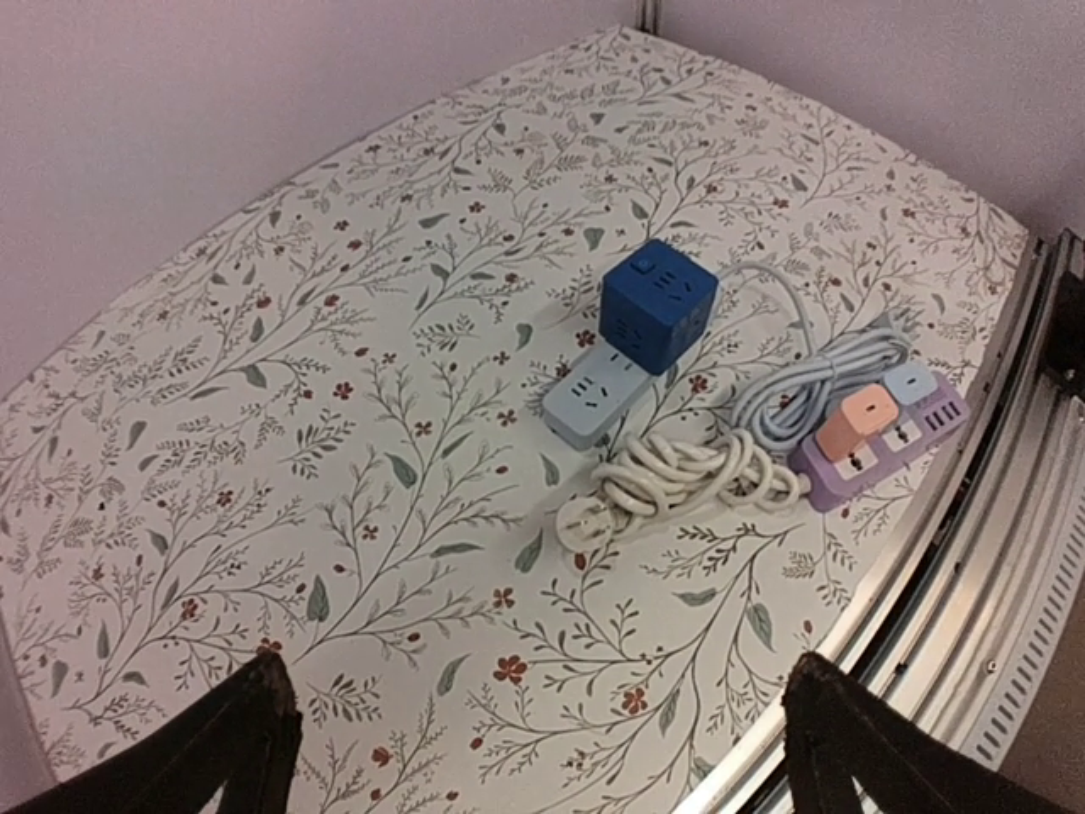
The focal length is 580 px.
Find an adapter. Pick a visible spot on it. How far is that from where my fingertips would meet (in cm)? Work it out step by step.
Where the fingertips would meet: pixel (539, 698), depth ≈ 9.3 cm
Adapter: pixel (604, 382), depth ≈ 40.2 cm
Forward = object depth - fingertip depth = 40.2 - 9.3 = 30.9 cm
Right of the fingertips ≈ 4.6 cm
Down from the fingertips ≈ -6.4 cm
Distance = √(forward² + right² + down²) = √(30.9² + 4.6² + (-6.4)²) = 31.9 cm
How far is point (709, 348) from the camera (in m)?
0.446
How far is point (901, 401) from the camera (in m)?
0.328
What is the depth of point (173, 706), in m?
0.310
